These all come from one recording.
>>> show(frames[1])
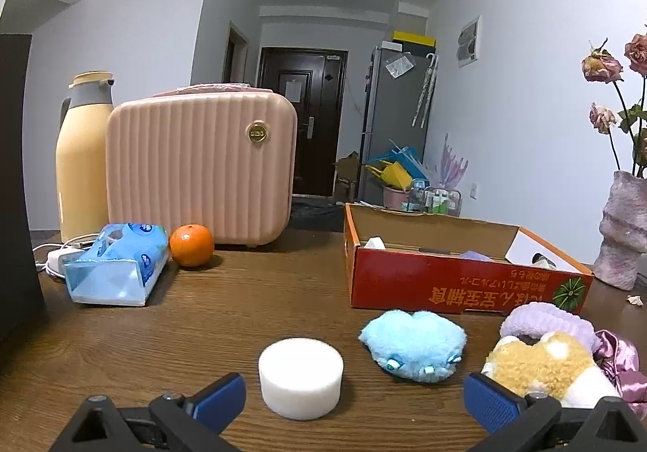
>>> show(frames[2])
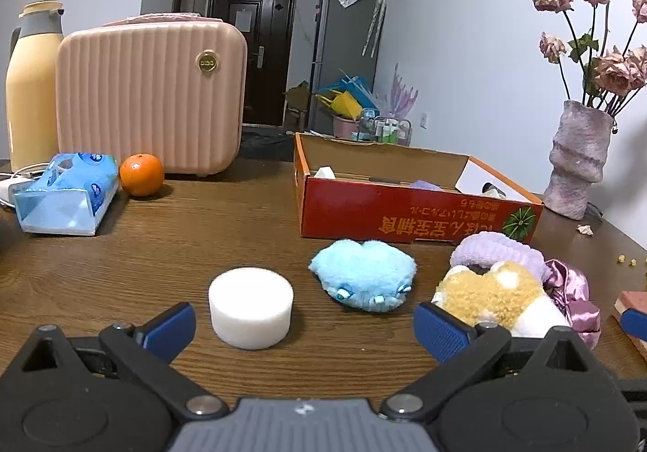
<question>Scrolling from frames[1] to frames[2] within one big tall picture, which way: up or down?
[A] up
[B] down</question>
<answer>B</answer>
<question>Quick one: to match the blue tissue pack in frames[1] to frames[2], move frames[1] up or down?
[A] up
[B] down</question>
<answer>A</answer>
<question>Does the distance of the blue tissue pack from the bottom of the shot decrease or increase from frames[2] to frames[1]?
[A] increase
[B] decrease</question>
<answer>B</answer>
